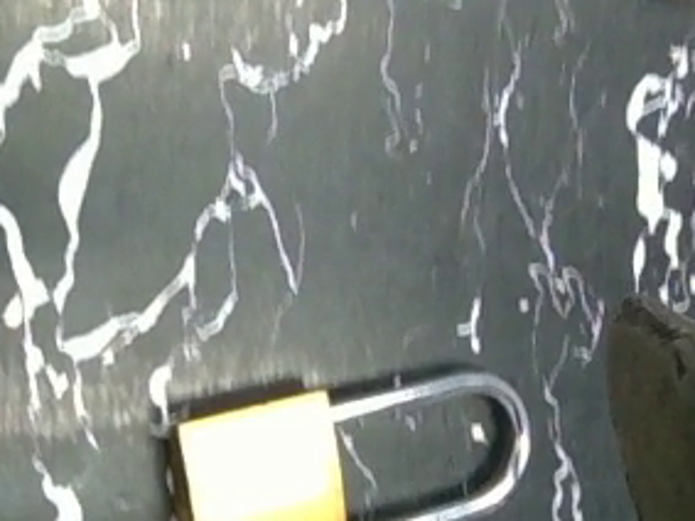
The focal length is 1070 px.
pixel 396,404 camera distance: 0.33 m
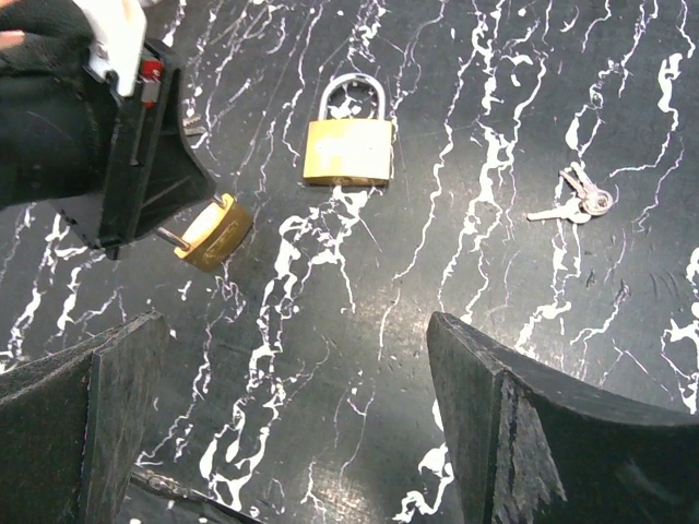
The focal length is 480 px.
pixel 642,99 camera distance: 0.37 m
